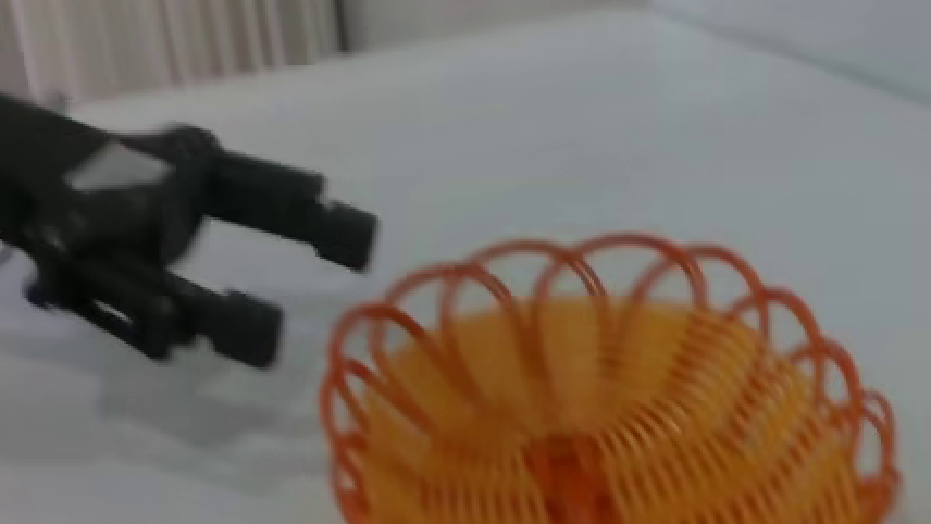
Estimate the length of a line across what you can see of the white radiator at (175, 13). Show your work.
Real span: about 38.2 cm
Edge pixels: (14, 13), (336, 13)
Span in pixels = 336 - 14 = 322 px
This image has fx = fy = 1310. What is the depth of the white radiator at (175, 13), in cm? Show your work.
Distance = focal length * real span / span in pixels = 1310 * 38.2 / 322 = 155.4 cm
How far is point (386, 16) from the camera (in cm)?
152.1
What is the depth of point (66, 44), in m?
1.584
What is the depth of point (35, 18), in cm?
156.3
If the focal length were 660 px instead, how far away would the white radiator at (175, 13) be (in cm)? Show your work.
Distance = focal length * real span / span in pixels = 660 * 38.2 / 322 = 78.3 cm
